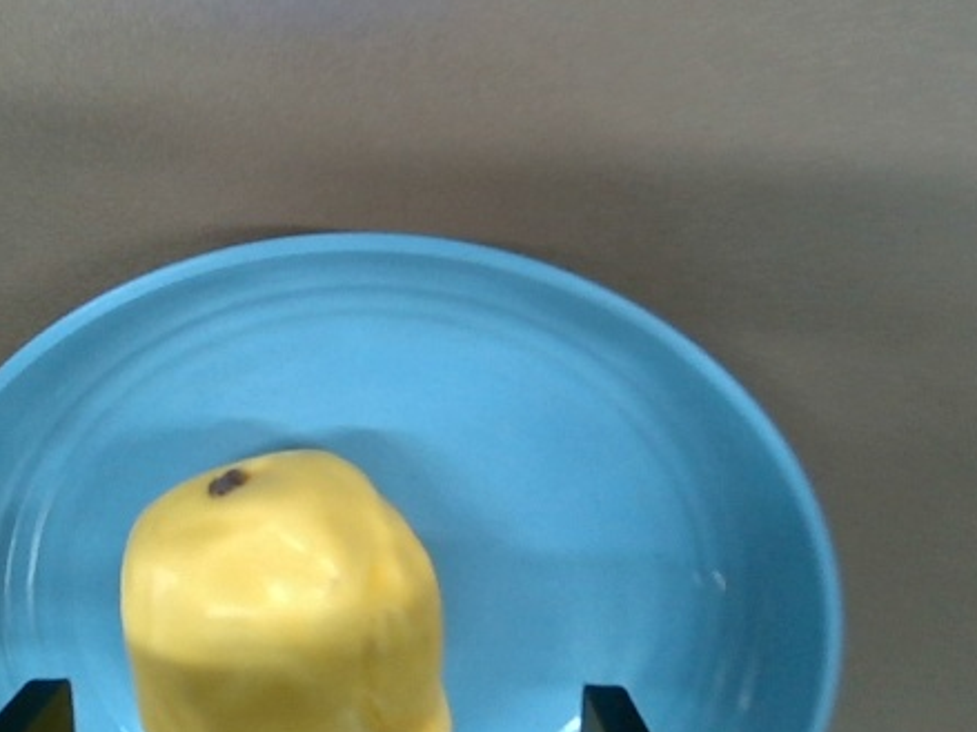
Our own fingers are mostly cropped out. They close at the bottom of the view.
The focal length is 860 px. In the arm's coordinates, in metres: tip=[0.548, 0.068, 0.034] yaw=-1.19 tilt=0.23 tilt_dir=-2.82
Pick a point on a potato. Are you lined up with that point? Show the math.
Potato: pixel (281, 646)
Going straight down, the gripper lands at: (336, 704)
Error right in the image: about -0.009 m
Error up in the image: about 0.019 m
Image right, in the arm's axes = (cos(yaw), sin(yaw)) = (cos(-1.19), sin(-1.19)) = (0.372, -0.928)
Image up, in the arm's axes = (-sin(yaw), cos(yaw)) = (0.928, 0.372)
Move = error right * image right + error up * image up = -0.009 * (0.372, -0.928) + 0.019 * (0.928, 0.372) = (0.014, 0.015) m
Target = tip + move = (0.548, 0.068) + (0.014, 0.015) = (0.562, 0.083) m
Length of the move = sqrt(0.014^2 + 0.015^2) = 0.021 m
Lined up (within 0.02 m)? 0.021 >= 0.02, so no
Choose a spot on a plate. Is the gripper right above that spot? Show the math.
Plate: pixel (610, 501)
Going straight down, the gripper lands at: (336, 704)
Error right in the image: about 0.057 m
Error up in the image: about 0.027 m
Image right, in the arm's axes = (cos(yaw), sin(yaw)) = (cos(-1.19), sin(-1.19)) = (0.372, -0.928)
Image up, in the arm's axes = (-sin(yaw), cos(yaw)) = (0.928, 0.372)
Move = error right * image right + error up * image up = 0.057 * (0.372, -0.928) + 0.027 * (0.928, 0.372) = (0.046, -0.043) m
Target = tip + move = (0.548, 0.068) + (0.046, -0.043) = (0.594, 0.025) m
Length of the move = sqrt(0.046^2 + (-0.043)^2) = 0.063 m
Lined up (within 0.02 m)? 0.063 >= 0.02, so no
